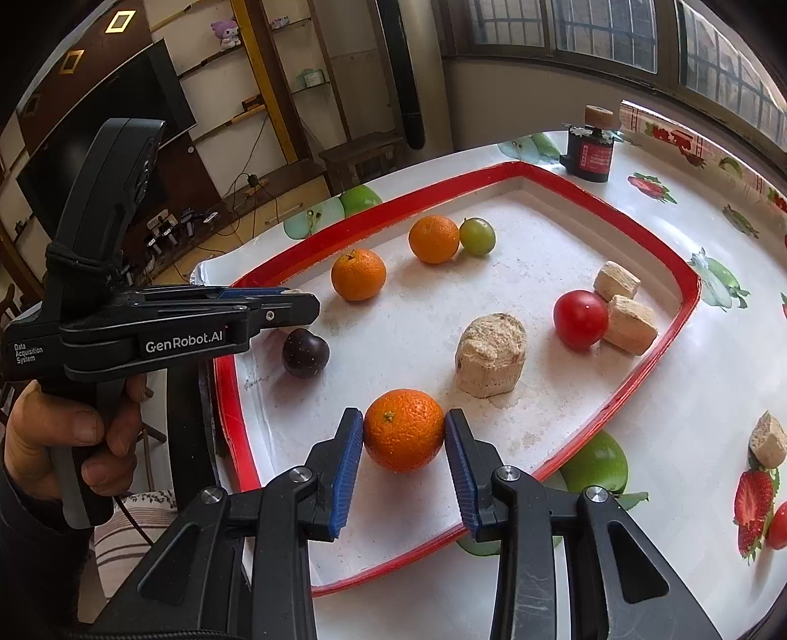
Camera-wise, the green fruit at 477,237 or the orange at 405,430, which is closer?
the orange
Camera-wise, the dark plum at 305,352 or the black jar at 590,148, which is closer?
the dark plum
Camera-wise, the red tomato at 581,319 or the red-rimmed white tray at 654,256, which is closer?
the red tomato
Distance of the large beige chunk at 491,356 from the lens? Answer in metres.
0.130 m
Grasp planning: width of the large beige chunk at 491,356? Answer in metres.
0.033 m
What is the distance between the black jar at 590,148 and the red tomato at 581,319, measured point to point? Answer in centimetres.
25.6 cm
